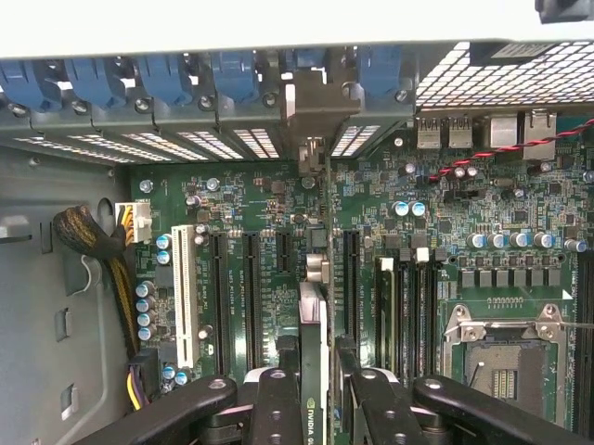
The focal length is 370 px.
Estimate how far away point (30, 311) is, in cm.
15.1
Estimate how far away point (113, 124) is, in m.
0.116
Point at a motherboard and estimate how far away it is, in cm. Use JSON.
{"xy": [455, 271], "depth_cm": 22.3}
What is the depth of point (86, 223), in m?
0.161
